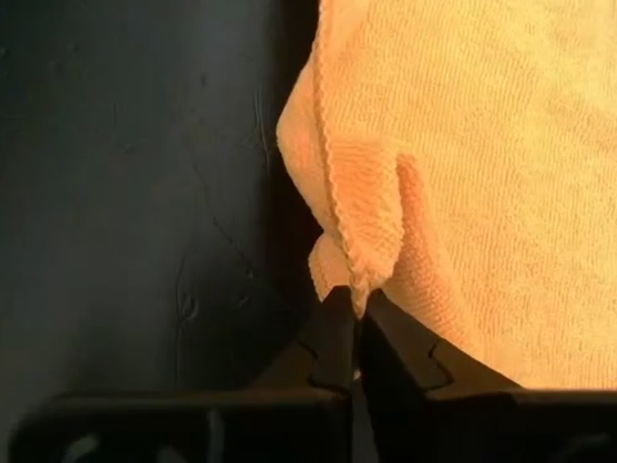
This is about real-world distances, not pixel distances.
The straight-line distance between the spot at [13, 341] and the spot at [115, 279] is 3.2 centimeters.
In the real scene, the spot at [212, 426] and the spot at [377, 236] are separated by 8.6 centimeters, point to point.
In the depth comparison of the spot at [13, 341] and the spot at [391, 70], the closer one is the spot at [13, 341].
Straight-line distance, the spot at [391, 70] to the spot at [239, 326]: 10.3 centimeters.
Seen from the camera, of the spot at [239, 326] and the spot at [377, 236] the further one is the spot at [239, 326].
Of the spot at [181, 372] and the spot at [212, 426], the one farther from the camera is the spot at [181, 372].
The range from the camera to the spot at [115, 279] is 13.0 centimeters.
